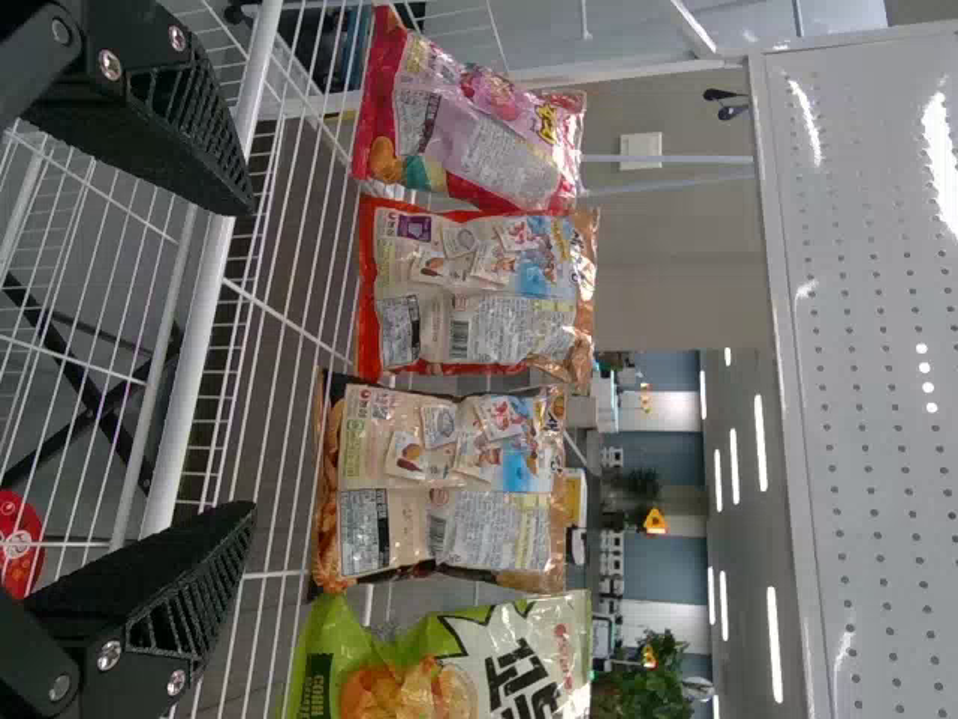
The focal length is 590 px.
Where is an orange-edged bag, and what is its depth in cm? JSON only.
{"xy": [467, 291], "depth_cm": 48.7}
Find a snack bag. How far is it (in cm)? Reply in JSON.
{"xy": [446, 128], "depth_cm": 51.5}
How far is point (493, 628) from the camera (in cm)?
43.1
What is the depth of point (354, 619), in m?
0.425
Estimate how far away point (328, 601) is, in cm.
41.6
